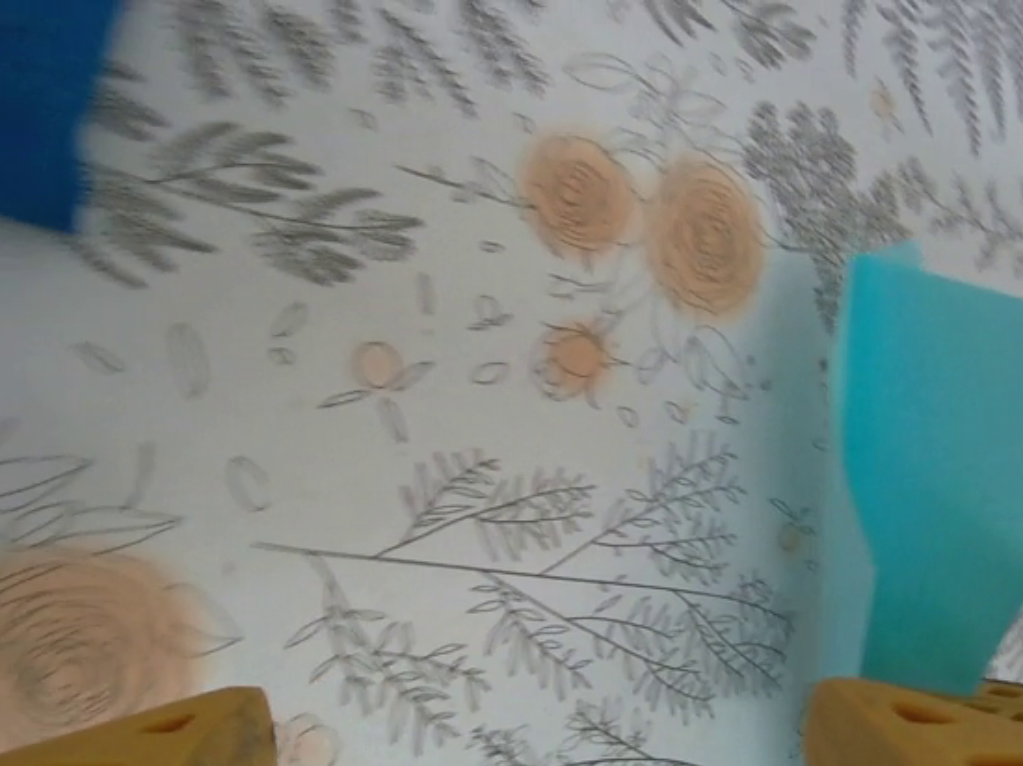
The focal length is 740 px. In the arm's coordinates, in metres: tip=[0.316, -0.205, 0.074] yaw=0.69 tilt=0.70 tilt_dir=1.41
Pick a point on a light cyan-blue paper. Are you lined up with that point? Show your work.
Light cyan-blue paper: pixel (981, 400)
Where the gripper would land if lowered straight down: (367, 620)
Offset right in the picture ≈ 0.150 m
Offset up in the picture ≈ 0.043 m
Picture right, in the arm's axes = (cos(yaw), sin(yaw)) = (cos(0.69), sin(0.69)) = (0.771, 0.637)
Picture up, in the arm's axes = (-sin(yaw), cos(yaw)) = (-0.637, 0.771)
Move = offset right * picture right + offset up * picture up = 0.150 * (0.771, 0.637) + 0.043 * (-0.637, 0.771) = (0.088, 0.129) m
New position = tip + move = (0.316, -0.205) + (0.088, 0.129) = (0.404, -0.076) m
Distance to move = sqrt(0.088^2 + 0.129^2) = 0.156 m
Lined up (within 0.02 m)? 0.156 >= 0.02, so no
